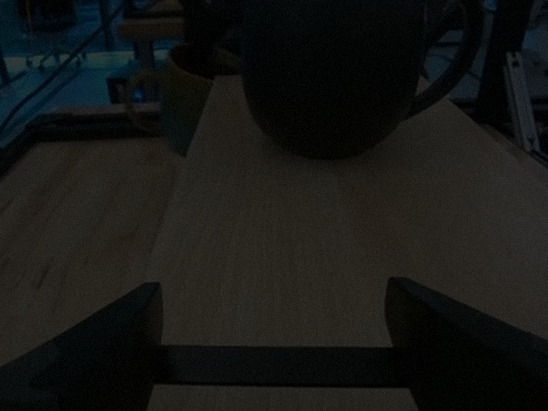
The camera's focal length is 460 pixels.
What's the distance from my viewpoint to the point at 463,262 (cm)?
19.7 cm.
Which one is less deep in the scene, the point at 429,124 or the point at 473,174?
The point at 473,174.
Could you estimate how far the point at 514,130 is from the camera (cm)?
75.0 cm.
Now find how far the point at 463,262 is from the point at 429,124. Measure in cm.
17.2 cm.
